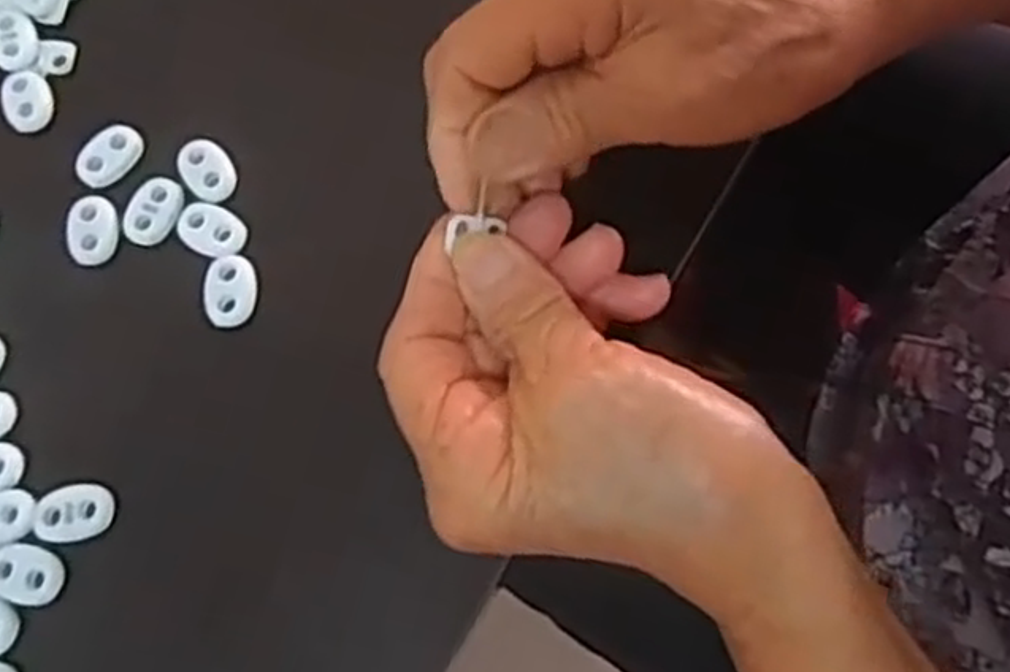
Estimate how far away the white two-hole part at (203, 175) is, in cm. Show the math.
Endpoints: (208, 140), (208, 203)
Physical size ≈ 2.1 cm
Size in the image = 203 - 140 = 63 px
Focal length ≈ 1080 px
Depth = focal length * physical size / size in the image = 1080 * 2.1 / 63 = 36.0 cm
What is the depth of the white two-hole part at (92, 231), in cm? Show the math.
Endpoints: (92, 195), (92, 268)
Physical size ≈ 2.3 cm
Size in the image = 268 - 195 = 73 px
Depth = focal length * physical size / size in the image = 1080 * 2.3 / 73 = 34.0 cm
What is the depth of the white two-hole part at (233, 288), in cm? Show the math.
Endpoints: (230, 255), (230, 329)
Physical size ≈ 2.3 cm
Size in the image = 329 - 255 = 74 px
Depth = focal length * physical size / size in the image = 1080 * 2.3 / 74 = 33.6 cm
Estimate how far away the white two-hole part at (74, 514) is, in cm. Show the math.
Endpoints: (33, 514), (114, 514)
Physical size ≈ 2.4 cm
Size in the image = 114 - 33 = 81 px
Depth = focal length * physical size / size in the image = 1080 * 2.4 / 81 = 32.0 cm
